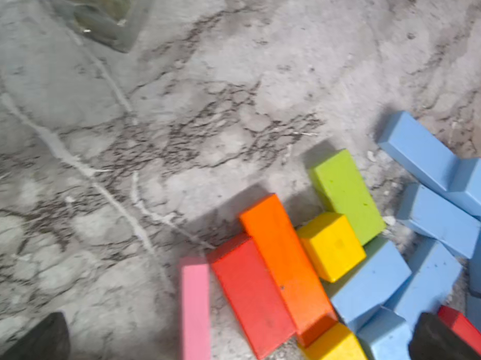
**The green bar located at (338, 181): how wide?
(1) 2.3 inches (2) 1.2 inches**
(2) 1.2 inches

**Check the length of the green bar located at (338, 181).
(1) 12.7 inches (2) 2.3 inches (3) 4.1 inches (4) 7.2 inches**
(2) 2.3 inches

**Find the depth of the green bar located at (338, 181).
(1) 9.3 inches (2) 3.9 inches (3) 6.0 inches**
(1) 9.3 inches

